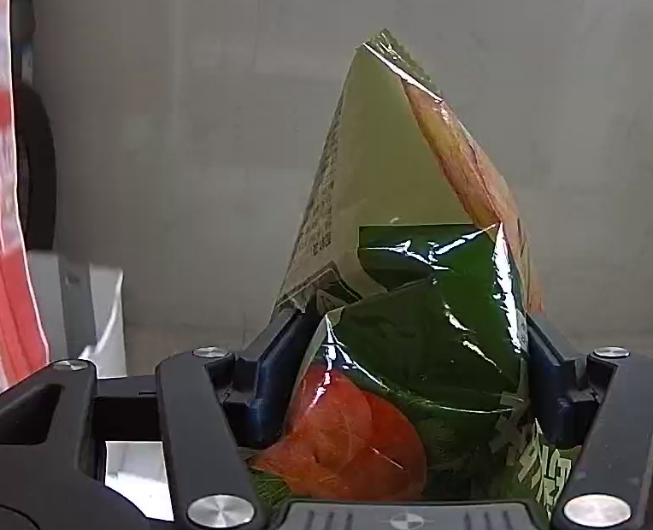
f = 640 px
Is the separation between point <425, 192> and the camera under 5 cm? Nope
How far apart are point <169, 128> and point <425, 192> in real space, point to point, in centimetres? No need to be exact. 128 cm
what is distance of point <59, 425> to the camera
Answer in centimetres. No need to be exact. 8 cm
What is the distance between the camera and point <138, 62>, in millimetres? 1260 mm
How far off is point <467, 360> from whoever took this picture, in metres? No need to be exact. 0.12 m
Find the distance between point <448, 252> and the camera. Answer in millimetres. 123 mm
